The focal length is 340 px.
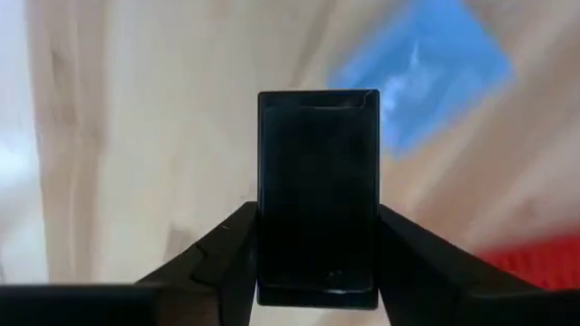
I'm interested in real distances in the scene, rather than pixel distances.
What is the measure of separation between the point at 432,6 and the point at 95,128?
0.586 ft

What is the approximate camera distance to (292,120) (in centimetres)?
9.4

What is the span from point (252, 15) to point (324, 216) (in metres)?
0.10

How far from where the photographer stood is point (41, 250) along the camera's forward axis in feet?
0.82

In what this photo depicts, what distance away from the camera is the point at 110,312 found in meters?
0.04

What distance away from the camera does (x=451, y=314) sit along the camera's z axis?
0.203 feet

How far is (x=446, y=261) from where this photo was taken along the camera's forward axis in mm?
68

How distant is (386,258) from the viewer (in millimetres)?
88

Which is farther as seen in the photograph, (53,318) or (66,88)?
(66,88)

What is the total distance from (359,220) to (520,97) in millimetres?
114

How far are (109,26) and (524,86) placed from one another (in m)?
0.19

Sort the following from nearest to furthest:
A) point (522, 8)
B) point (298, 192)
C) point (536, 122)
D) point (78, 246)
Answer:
point (298, 192)
point (522, 8)
point (536, 122)
point (78, 246)

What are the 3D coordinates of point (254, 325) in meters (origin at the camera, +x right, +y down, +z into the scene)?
(-0.029, 0.133, 0.276)

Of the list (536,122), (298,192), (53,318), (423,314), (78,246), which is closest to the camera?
(53,318)

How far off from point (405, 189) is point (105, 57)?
169 millimetres

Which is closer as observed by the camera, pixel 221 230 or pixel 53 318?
pixel 53 318

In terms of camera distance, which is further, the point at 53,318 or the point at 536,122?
the point at 536,122

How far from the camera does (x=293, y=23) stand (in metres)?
0.15

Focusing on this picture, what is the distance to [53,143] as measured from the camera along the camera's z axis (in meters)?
0.19

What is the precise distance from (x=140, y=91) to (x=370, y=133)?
12.9 centimetres

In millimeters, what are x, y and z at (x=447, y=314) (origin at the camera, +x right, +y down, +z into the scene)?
(29, 28, 63)

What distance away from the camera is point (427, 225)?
19.9 centimetres

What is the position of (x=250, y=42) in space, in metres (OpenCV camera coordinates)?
(-0.018, -0.055, 0.152)
